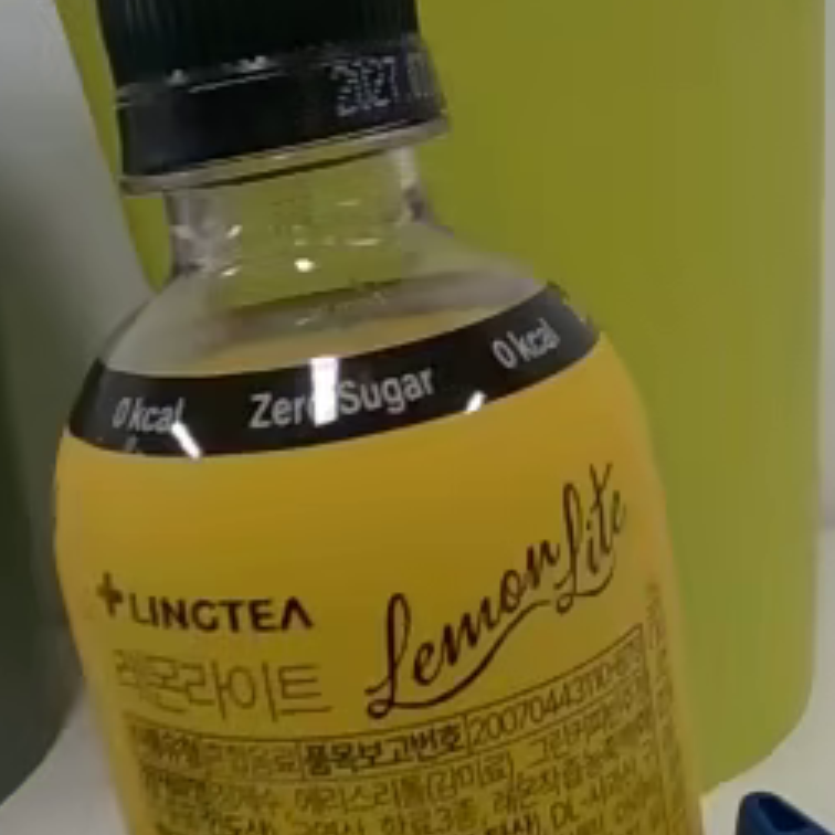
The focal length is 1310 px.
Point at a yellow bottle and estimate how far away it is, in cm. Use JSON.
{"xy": [372, 601], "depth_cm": 11.0}
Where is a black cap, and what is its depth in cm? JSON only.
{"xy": [207, 41], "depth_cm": 11.3}
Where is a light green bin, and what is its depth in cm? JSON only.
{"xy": [631, 71], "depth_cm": 26.8}
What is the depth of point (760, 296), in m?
0.306
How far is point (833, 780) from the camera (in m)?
0.332
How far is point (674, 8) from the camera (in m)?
0.267
